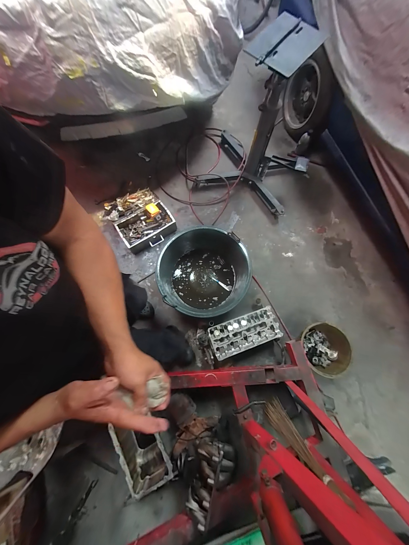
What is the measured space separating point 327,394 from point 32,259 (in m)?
1.598

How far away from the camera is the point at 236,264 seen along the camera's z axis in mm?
1380

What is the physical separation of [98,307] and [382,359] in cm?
176.4

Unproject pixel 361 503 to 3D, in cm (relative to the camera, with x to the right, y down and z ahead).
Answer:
(51.3, 75.7, 59.7)

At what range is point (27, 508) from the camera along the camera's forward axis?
1.008 m

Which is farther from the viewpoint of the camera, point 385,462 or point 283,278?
point 283,278

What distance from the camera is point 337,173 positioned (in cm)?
154.4

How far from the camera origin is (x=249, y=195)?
158.9 centimetres

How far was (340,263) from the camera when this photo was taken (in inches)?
56.47

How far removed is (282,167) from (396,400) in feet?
6.155

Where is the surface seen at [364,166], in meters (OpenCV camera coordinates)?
(1.164, -0.773, 1.332)

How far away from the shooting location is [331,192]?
61.64 inches

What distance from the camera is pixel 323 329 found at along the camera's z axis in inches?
49.08

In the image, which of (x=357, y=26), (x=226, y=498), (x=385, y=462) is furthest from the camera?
(x=357, y=26)

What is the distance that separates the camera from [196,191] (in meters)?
1.630

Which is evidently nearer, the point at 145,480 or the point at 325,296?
the point at 145,480

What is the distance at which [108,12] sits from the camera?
2.635 feet

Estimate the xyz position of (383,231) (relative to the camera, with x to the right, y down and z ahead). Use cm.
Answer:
(131.6, -30.0, 134.2)

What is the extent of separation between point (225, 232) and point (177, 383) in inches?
37.82

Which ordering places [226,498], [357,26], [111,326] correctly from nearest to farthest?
[111,326] → [226,498] → [357,26]

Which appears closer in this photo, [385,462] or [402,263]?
[385,462]

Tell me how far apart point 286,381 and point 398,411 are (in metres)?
0.811

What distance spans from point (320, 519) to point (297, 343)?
71.1 centimetres
